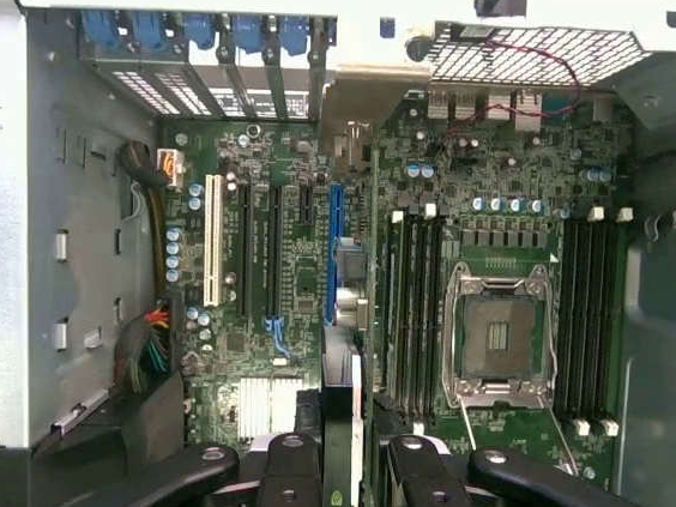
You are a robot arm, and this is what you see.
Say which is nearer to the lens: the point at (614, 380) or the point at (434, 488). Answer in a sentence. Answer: The point at (434, 488) is in front.
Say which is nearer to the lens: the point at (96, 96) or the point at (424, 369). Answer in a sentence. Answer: The point at (96, 96) is in front.
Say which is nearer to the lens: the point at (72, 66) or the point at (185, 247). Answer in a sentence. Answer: The point at (72, 66) is in front.
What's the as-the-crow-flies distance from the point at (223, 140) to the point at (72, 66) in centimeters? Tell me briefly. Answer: About 12.3 centimetres apart.
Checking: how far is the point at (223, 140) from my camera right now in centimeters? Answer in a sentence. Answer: It's 31.6 centimetres away.
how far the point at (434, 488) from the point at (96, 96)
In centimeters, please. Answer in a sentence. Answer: My estimate is 22.7 centimetres.
